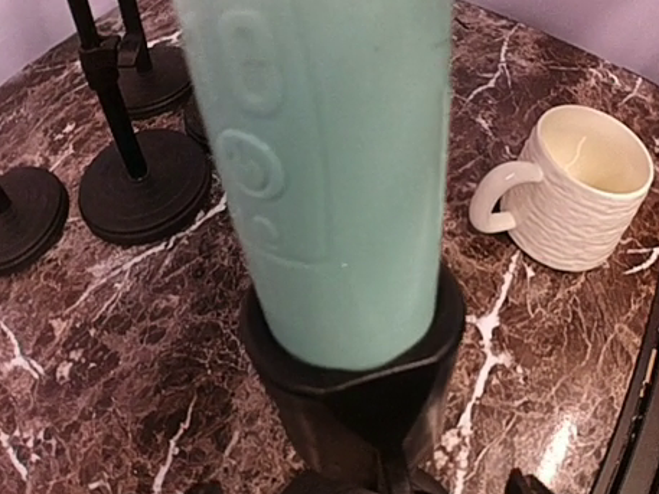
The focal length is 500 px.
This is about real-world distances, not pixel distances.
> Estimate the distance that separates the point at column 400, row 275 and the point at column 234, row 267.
Roughly 28.7 cm in a straight line.
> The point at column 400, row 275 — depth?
Estimated at 7.0 cm.
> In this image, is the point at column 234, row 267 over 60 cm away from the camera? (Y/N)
N
